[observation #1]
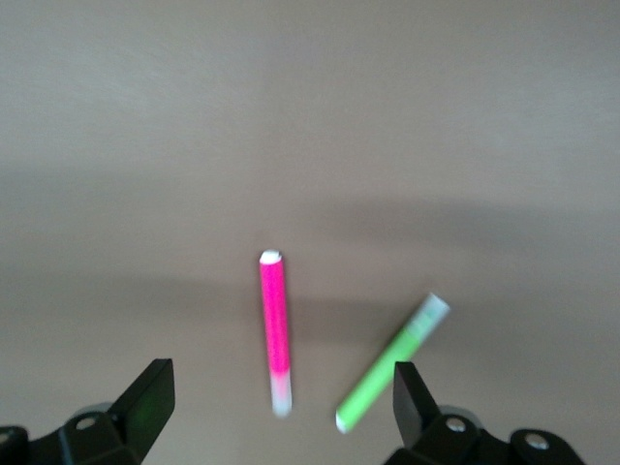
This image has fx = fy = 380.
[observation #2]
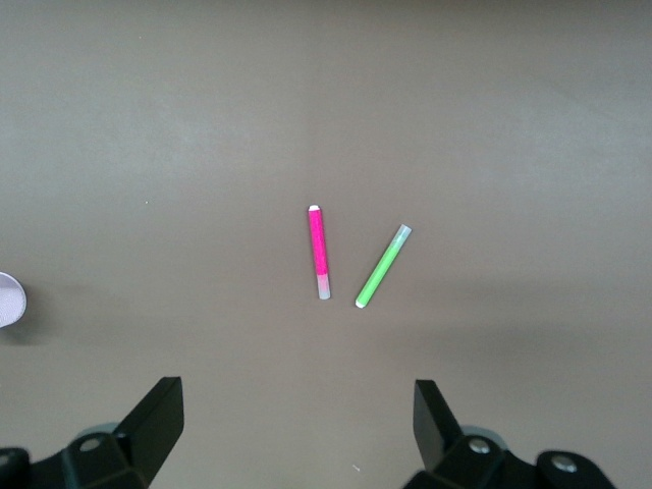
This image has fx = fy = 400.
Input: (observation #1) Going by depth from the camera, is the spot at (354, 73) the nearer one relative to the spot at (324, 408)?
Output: Yes
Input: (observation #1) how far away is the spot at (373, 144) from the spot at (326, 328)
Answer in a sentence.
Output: Taking depth into account, the spot at (326, 328) and the spot at (373, 144) are 142 mm apart.
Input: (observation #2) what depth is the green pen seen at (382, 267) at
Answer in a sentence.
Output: The photo places the green pen seen at (382, 267) at a depth of 555 mm.
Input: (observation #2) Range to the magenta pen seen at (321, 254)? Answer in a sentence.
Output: The camera depth at the magenta pen seen at (321, 254) is 550 mm.
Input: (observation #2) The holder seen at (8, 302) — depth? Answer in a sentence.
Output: Looking through the camera, the holder seen at (8, 302) is about 552 mm away.
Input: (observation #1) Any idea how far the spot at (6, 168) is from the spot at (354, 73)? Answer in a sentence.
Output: The 3D distance between the spot at (6, 168) and the spot at (354, 73) comes to 251 mm.
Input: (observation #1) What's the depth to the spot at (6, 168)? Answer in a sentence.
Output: From where the picture was taken, the spot at (6, 168) is about 261 mm away.
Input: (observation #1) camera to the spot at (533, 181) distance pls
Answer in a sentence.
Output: Measured from the camera, the spot at (533, 181) is 266 mm away.
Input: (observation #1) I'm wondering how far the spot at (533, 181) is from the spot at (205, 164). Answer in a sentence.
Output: A straight line from the spot at (205, 164) to the spot at (533, 181) would be 233 mm long.
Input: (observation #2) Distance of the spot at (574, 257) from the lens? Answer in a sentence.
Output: In camera coordinates, the spot at (574, 257) has a depth of 556 mm.
